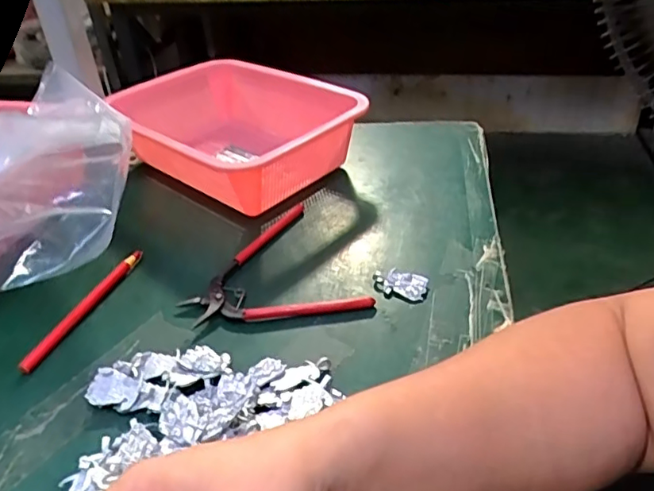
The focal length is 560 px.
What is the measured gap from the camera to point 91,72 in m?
0.60

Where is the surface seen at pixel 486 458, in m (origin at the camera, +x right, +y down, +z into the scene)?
(0.073, 0.098, 0.255)

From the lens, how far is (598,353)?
288 mm

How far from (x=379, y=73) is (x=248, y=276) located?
5.675ft

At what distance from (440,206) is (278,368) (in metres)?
0.24

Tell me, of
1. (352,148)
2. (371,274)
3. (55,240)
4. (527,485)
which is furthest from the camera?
(352,148)

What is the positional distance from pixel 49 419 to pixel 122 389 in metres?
0.05

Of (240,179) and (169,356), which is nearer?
(169,356)

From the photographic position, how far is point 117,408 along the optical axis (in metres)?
0.36

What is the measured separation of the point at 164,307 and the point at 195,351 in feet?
0.23

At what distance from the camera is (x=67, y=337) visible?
0.43 meters

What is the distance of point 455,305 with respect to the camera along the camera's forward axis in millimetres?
425

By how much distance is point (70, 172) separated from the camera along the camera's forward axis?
44.2 centimetres

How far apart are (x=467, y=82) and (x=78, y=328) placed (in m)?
1.96

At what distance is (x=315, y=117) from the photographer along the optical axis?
24.97 inches

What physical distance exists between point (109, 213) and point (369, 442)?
286 millimetres

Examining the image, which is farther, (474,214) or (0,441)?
(474,214)

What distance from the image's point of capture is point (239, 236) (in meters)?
0.53

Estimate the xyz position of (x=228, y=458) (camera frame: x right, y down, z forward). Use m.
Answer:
(-0.037, 0.080, 0.210)

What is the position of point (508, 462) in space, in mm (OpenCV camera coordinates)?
(85, 101, 260)

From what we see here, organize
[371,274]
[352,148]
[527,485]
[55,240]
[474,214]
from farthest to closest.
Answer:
[352,148] → [474,214] → [371,274] → [55,240] → [527,485]

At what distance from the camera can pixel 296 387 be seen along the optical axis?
35.9 cm

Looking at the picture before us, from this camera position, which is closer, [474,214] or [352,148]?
[474,214]
